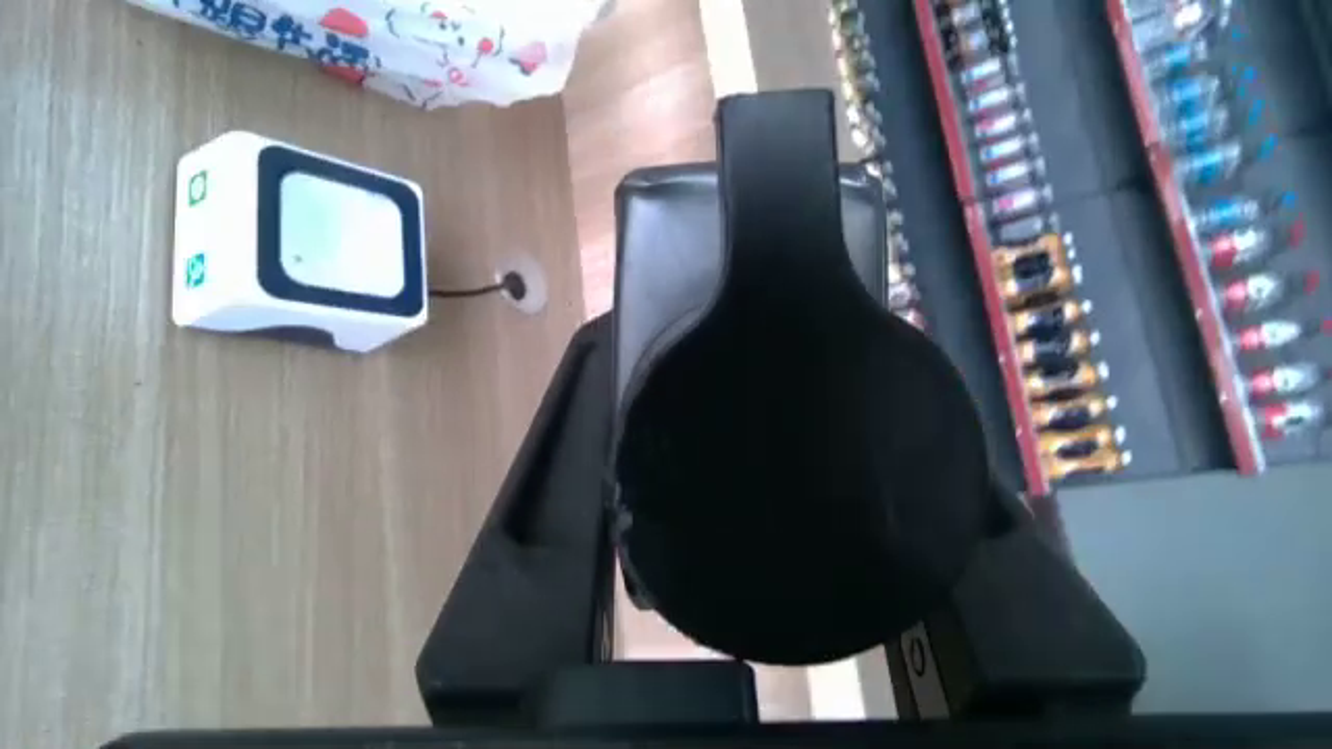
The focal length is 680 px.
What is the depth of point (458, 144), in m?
0.546
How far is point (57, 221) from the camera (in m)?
0.314
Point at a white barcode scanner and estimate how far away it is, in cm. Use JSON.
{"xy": [313, 238], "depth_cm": 35.7}
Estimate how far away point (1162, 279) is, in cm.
141.7
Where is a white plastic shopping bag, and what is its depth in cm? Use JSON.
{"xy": [417, 42], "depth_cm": 42.1}
